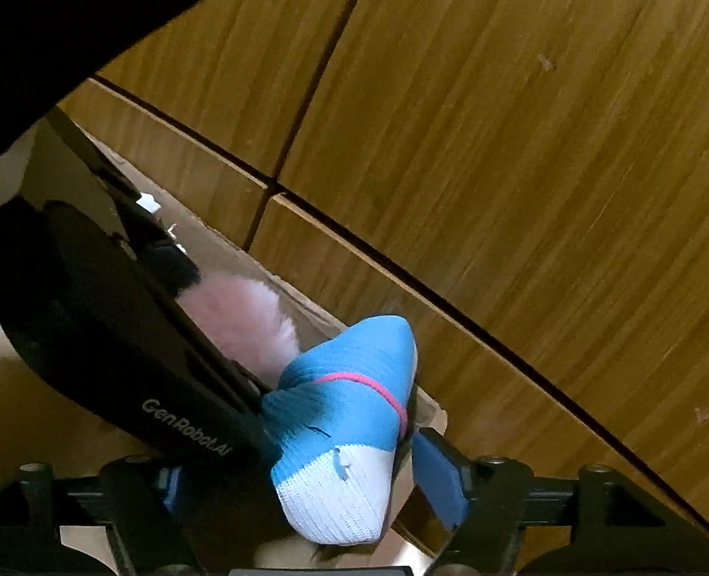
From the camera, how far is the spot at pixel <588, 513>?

About 7.1 centimetres from the camera.

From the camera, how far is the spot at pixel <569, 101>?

About 14.2 centimetres from the camera.

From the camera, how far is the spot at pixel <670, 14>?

About 11.4 centimetres from the camera.

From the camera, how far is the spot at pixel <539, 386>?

About 18.5 centimetres from the camera.

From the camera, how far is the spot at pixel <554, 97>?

About 14.4 centimetres from the camera.

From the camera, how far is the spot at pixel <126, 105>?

About 23.6 centimetres from the camera.

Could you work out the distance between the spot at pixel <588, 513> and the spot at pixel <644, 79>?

I'd say 13.6 centimetres.

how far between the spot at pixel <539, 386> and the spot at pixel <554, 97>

Roughly 11.4 centimetres.

